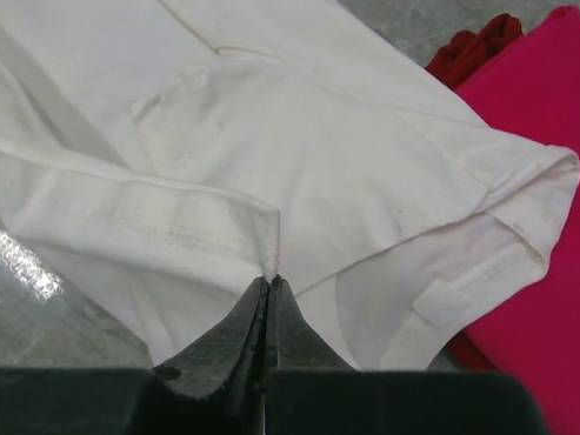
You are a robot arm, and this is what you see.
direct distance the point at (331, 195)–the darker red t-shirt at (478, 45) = 16.4 cm
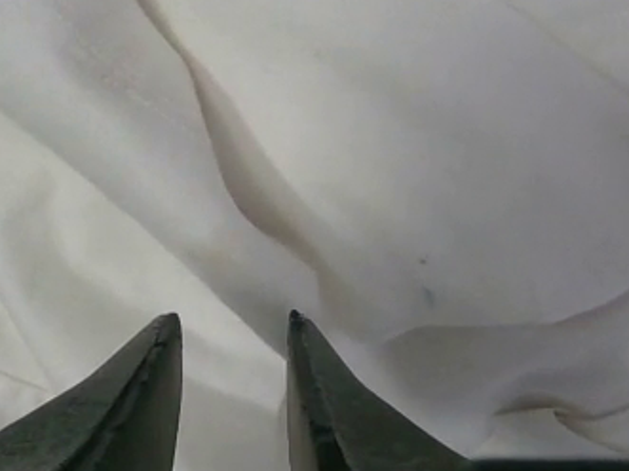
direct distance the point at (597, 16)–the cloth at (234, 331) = 10.8 cm
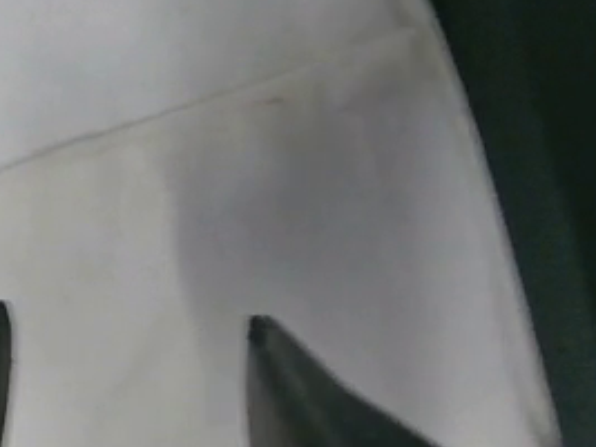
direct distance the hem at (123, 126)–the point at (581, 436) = 12.1 cm
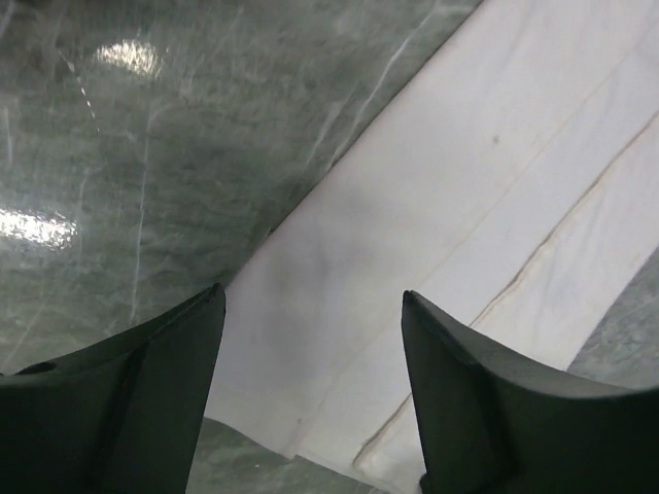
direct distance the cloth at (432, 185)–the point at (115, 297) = 17.6 cm
